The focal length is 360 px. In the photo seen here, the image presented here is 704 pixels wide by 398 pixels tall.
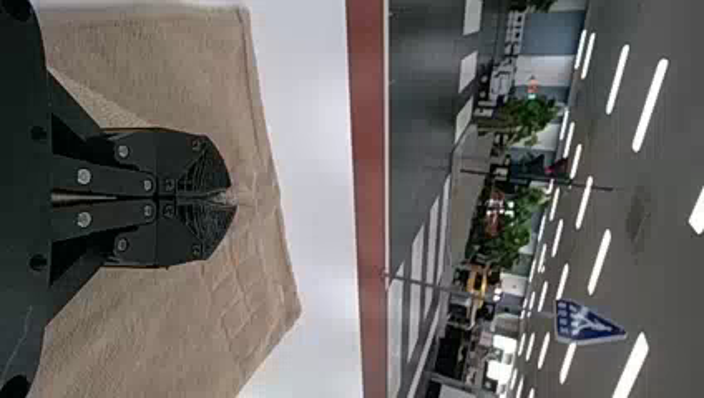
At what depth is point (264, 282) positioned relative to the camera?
0.35 meters

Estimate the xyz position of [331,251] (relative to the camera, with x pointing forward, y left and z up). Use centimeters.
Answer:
(51.1, 3.0, -7.6)

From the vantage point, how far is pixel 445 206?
6.46 meters

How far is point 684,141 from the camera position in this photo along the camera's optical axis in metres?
3.82

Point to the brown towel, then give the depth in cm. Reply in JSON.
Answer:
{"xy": [158, 330], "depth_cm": 26.1}

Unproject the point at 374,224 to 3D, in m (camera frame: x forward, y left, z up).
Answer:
(3.259, -0.201, -0.246)

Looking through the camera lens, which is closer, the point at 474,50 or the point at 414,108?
the point at 414,108

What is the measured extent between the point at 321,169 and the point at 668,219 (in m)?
4.92

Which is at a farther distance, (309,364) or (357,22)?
(357,22)

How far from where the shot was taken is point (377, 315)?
12.355 feet

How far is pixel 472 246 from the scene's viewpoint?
1073.5 centimetres

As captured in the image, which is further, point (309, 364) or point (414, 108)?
point (414, 108)

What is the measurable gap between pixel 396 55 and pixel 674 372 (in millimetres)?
3856

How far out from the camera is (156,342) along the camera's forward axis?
0.856 ft

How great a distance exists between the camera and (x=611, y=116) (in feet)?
22.57

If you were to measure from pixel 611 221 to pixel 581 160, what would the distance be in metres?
3.94

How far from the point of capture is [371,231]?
3.19m

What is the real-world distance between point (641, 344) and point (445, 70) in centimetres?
404.7
